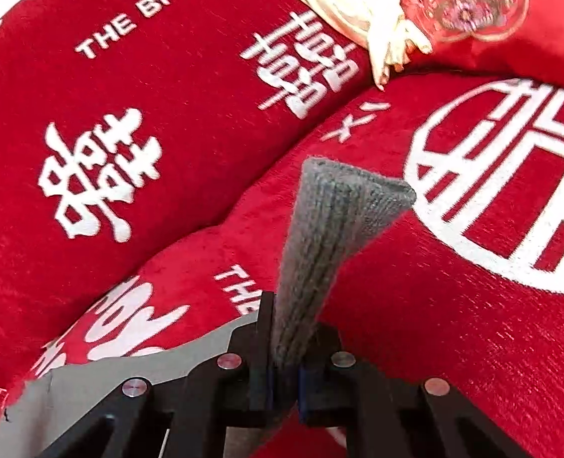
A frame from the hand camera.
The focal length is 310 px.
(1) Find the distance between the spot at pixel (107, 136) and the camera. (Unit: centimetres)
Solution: 37.6 cm
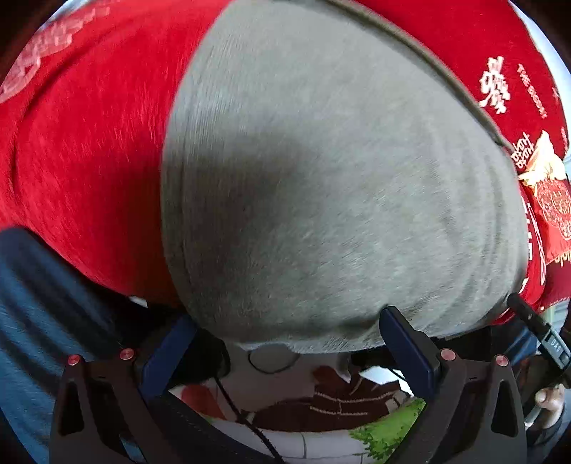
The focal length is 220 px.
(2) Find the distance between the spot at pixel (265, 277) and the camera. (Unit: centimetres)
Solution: 8.7 cm
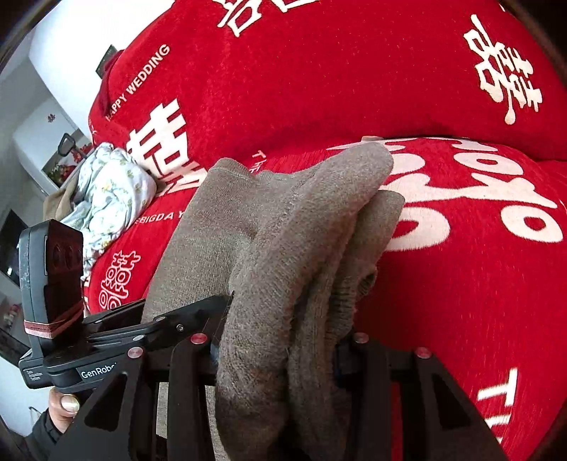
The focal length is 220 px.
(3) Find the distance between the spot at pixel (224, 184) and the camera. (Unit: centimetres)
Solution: 21.9 cm
